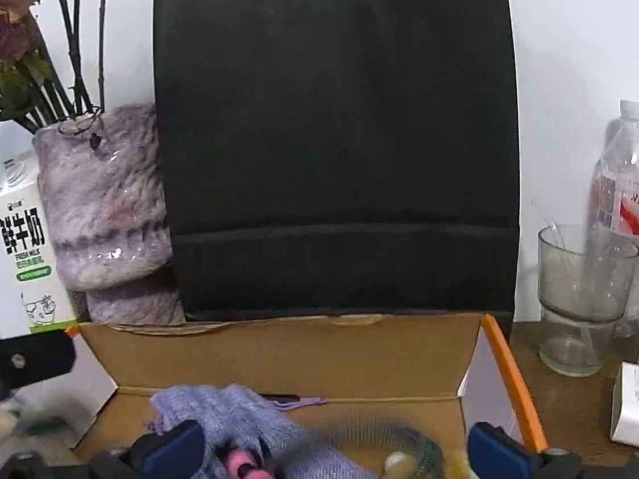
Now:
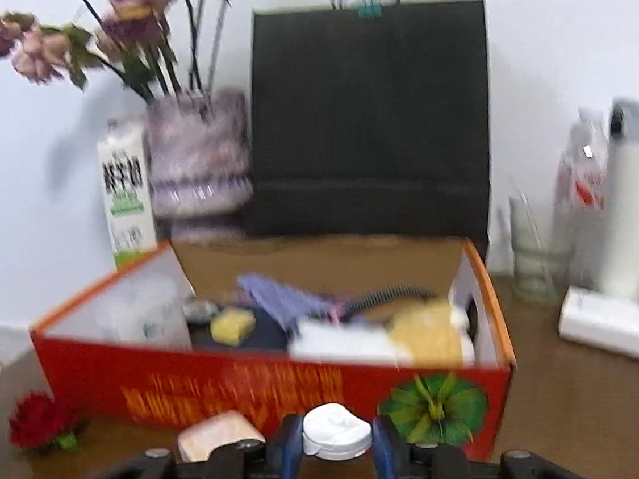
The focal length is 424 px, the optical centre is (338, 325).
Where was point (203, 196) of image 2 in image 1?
[109, 260]
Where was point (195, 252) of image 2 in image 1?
[110, 336]
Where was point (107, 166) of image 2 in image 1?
[4, 220]
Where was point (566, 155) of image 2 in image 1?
[602, 164]
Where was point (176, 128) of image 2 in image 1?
[65, 170]
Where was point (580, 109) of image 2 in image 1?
[622, 104]
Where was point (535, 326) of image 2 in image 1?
[577, 421]
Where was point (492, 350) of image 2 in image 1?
out of view
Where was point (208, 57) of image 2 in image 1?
[118, 60]
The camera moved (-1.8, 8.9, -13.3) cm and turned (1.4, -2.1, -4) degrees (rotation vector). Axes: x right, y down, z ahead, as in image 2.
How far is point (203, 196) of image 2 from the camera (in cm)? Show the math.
Same point in image 1: (109, 260)
Lens distortion: too large to triangulate
Estimated depth ≈ 45.2 cm
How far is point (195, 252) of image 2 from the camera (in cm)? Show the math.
Same point in image 1: (110, 336)
Lens distortion: too large to triangulate
Estimated depth ≈ 45.7 cm
